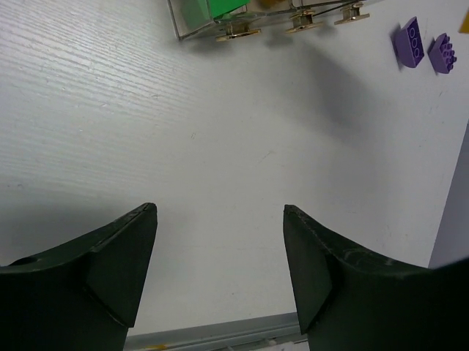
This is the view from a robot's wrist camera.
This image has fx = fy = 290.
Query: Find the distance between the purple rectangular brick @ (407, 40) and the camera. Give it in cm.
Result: 40.7 cm
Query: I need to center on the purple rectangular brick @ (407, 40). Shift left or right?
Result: right
